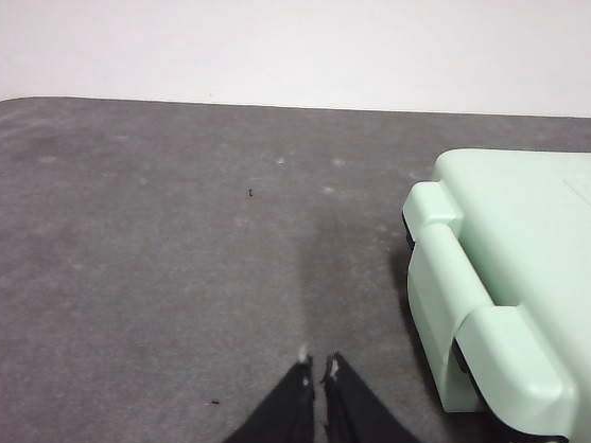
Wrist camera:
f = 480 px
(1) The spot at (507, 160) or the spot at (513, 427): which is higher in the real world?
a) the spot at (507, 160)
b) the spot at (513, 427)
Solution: a) the spot at (507, 160)
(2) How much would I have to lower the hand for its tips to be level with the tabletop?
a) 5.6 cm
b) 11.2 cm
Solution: b) 11.2 cm
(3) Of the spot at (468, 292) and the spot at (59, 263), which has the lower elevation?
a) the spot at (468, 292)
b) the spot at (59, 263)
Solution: b) the spot at (59, 263)
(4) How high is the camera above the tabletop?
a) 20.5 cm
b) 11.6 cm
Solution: a) 20.5 cm
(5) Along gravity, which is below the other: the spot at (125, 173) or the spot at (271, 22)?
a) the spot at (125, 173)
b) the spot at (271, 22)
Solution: a) the spot at (125, 173)
